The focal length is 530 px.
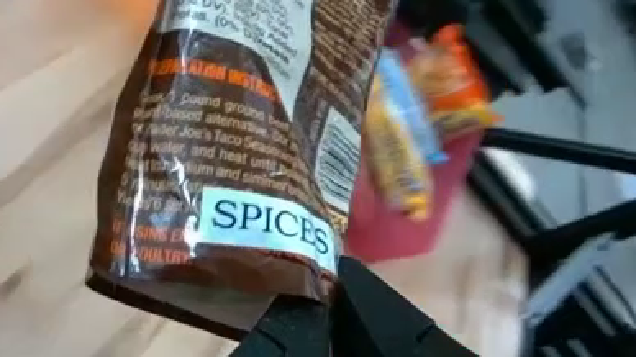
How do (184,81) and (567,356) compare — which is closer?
(184,81)

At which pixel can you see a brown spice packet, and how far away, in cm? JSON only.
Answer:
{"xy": [243, 102], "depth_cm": 9.9}

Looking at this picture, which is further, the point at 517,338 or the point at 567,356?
the point at 567,356

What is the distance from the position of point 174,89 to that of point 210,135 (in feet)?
0.036

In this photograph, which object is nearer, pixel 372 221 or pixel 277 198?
pixel 277 198

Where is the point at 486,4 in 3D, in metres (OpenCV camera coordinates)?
(0.320, -0.335, 1.052)

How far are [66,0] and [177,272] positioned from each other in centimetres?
37.4

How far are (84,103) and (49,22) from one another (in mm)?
68

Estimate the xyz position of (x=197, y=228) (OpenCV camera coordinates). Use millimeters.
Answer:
(-20, 8, 86)

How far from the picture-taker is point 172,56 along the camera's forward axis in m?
0.097

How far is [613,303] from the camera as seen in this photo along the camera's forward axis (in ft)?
2.766

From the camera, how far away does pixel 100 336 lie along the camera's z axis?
29.8cm

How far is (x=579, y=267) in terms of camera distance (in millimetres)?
693

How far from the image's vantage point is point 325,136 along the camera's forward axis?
120 mm

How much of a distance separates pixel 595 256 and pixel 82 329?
0.628 meters

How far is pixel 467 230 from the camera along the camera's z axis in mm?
667

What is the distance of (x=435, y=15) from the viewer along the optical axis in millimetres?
587

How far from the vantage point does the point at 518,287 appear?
0.694 meters
